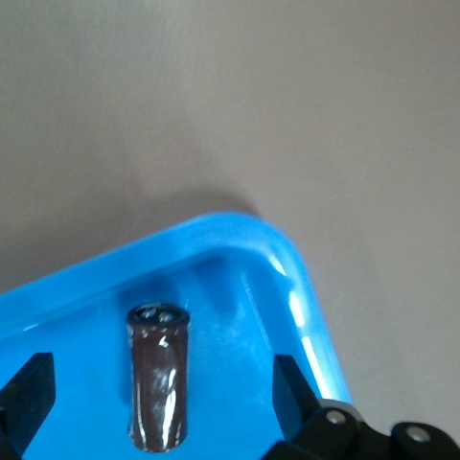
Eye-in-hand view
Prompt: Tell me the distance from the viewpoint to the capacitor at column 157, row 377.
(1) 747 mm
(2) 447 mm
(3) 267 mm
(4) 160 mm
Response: (4)

